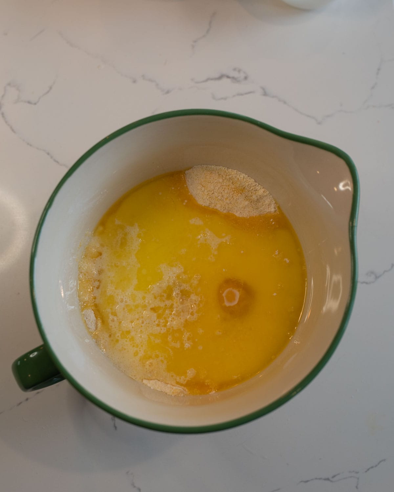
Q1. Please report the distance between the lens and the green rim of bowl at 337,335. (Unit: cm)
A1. About 37.3 cm.

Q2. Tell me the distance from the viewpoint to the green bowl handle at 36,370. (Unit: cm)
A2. About 37.0 cm.

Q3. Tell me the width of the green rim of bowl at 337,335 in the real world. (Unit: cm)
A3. About 20.9 cm.

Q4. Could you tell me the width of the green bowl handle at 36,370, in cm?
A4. About 3.0 cm.

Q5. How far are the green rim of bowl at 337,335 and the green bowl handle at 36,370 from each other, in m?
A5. About 0.196 m.

